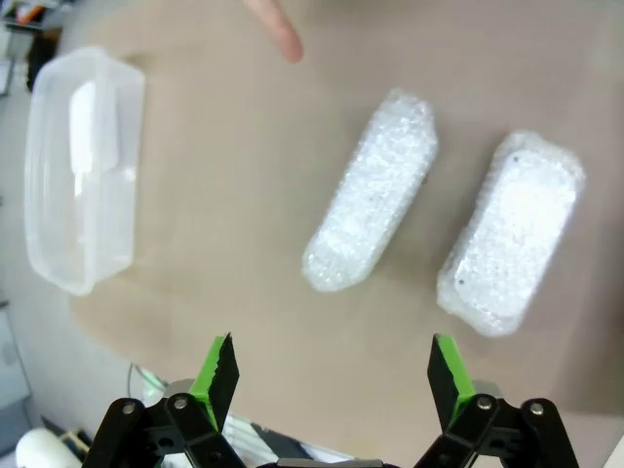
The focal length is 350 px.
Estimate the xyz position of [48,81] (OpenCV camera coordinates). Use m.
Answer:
(-0.421, -0.257, 0.406)

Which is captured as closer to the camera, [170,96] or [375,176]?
[375,176]

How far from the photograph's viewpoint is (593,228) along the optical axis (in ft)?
0.88

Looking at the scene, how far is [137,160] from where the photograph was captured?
1.471ft

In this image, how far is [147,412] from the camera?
0.09 metres

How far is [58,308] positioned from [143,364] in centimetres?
230.1

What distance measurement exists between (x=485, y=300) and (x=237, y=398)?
354mm

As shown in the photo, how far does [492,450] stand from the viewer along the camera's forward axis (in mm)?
82

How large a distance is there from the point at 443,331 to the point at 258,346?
0.729ft

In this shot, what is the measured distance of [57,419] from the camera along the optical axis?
105.11 inches

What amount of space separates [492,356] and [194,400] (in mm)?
329

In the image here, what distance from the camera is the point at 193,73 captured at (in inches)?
15.80

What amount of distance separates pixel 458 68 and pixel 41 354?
3.61 m

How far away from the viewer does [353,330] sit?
14.81 inches

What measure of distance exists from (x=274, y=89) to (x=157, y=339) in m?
0.40

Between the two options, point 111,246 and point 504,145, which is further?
point 111,246

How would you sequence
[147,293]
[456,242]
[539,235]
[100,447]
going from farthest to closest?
[147,293] → [456,242] → [539,235] → [100,447]

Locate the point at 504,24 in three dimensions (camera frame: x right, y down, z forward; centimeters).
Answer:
(19.1, -21.6, 26.6)

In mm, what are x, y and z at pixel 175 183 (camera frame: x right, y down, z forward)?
(-180, -77, 436)

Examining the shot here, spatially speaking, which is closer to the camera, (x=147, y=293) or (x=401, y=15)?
(x=401, y=15)

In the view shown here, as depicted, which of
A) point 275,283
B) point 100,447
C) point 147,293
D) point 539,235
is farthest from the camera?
point 147,293

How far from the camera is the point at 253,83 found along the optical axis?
0.37m

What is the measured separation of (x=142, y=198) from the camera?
46.2cm
